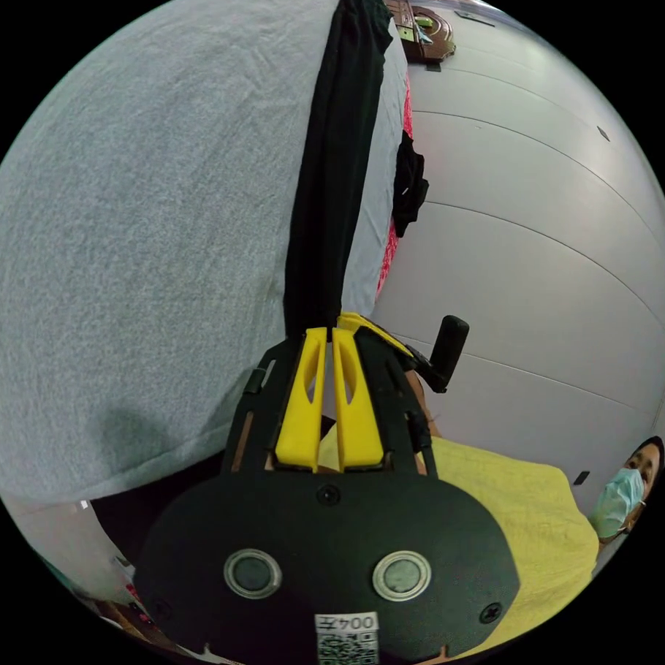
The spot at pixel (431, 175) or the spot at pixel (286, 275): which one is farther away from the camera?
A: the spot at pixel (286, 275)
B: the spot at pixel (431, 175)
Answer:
B: the spot at pixel (431, 175)
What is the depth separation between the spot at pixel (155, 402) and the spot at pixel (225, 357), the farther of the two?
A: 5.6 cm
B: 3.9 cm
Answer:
A: 5.6 cm
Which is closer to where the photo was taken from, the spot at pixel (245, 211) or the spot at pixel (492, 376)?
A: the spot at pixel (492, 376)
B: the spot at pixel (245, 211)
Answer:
B: the spot at pixel (245, 211)
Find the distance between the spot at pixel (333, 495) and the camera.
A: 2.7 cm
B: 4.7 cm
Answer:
B: 4.7 cm
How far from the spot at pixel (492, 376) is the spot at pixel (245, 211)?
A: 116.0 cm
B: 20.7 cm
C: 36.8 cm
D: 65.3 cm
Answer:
A: 116.0 cm
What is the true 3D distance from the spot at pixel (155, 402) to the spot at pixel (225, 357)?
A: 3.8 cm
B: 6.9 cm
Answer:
B: 6.9 cm
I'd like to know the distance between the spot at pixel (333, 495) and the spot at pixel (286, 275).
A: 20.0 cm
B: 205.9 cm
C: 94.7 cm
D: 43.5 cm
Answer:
A: 20.0 cm
